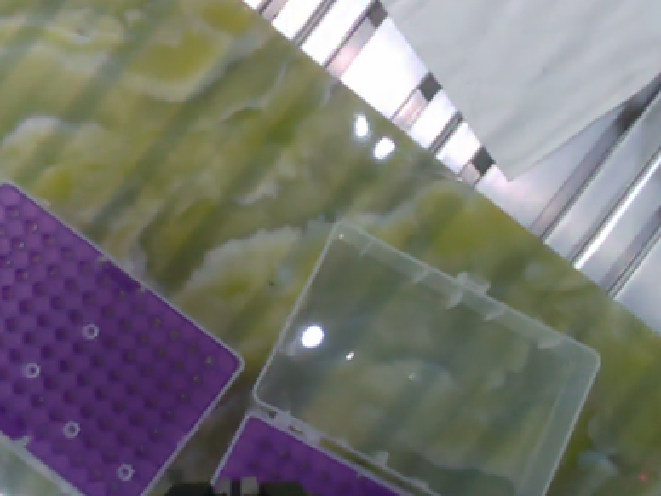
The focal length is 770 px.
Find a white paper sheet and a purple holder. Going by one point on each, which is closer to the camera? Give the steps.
White paper sheet: at (542, 48), depth ≈ 35.6 cm
Purple holder: at (87, 370), depth ≈ 30.7 cm
Comparison: 30.7 < 35.6
Closer: purple holder
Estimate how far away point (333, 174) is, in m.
0.354
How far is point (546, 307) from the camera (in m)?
0.353
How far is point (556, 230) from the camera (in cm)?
35.5
